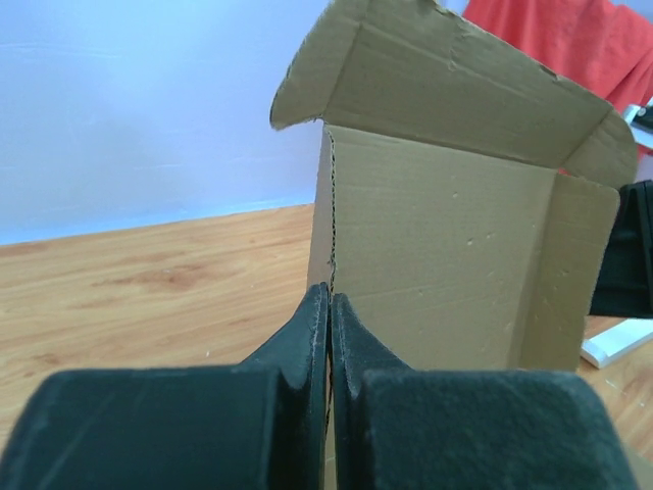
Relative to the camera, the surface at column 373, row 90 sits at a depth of 17.5 centimeters.
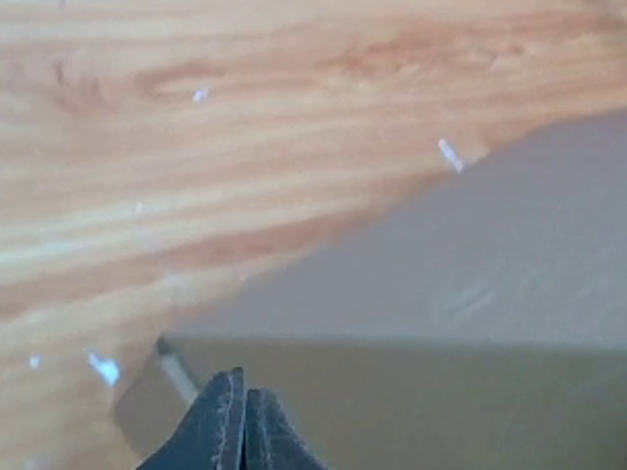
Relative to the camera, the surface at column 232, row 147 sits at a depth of 40.3 centimeters.
